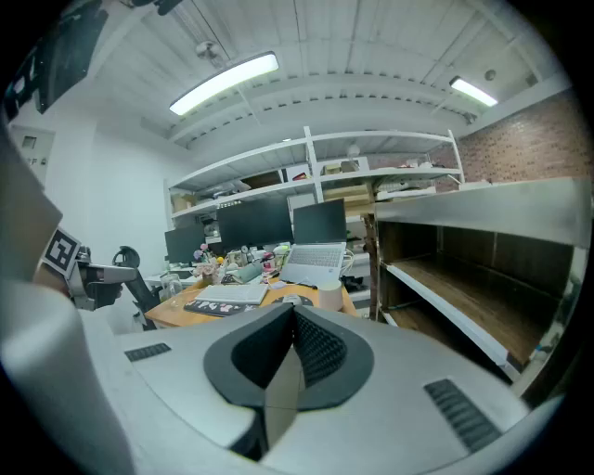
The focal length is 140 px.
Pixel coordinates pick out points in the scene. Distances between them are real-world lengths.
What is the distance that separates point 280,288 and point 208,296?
366mm

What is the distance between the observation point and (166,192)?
1406 millimetres

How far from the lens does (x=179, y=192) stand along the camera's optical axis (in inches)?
63.09

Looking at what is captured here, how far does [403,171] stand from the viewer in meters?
1.129

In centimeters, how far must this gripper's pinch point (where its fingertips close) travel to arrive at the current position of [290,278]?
64.7

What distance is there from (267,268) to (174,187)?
177.2cm

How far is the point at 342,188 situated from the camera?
125.0 centimetres

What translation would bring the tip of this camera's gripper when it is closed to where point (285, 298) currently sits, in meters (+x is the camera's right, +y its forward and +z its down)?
(-0.026, 0.402, 0.188)

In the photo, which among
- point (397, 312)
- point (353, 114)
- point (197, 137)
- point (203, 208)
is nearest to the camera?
point (397, 312)

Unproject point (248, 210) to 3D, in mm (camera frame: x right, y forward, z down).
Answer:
(-345, 1023, -191)

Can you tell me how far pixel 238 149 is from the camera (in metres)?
1.897

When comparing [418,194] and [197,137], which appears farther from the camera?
[197,137]

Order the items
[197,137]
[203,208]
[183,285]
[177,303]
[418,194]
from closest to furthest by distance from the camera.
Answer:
[177,303] → [183,285] → [418,194] → [203,208] → [197,137]

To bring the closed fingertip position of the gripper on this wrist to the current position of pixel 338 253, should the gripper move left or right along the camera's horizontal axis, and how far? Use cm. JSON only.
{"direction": "right", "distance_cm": 22.4}

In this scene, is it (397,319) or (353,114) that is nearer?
(397,319)

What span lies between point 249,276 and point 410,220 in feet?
2.699

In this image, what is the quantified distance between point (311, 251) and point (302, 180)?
2.483 feet

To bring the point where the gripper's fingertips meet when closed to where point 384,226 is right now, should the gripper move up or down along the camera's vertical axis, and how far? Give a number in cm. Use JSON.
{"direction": "up", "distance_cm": 9.6}

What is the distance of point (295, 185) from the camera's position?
4.106 feet

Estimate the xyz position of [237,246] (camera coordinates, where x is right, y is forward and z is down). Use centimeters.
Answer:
(-44.7, 105.7, 8.7)

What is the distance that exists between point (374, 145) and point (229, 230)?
1831 mm

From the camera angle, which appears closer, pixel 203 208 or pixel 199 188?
pixel 203 208

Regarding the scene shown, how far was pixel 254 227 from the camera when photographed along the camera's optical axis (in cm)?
103.1

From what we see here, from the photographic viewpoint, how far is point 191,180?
148.3cm

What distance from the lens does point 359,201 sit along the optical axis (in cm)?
125.3

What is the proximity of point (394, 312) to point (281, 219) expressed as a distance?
3.085 ft

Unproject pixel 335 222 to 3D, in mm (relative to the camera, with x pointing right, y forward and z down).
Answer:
(221, 726, -70)
